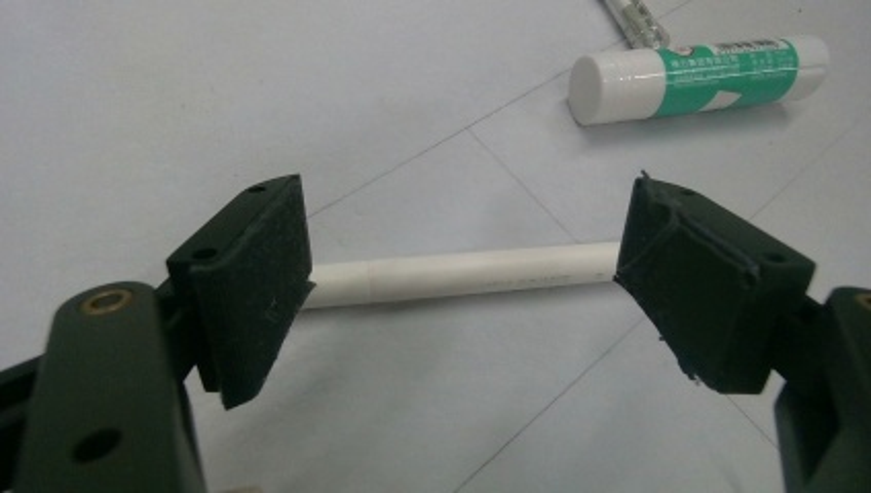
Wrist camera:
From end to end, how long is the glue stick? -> about 3.9 inches
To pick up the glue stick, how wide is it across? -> about 0.9 inches
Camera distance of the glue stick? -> about 6.4 inches
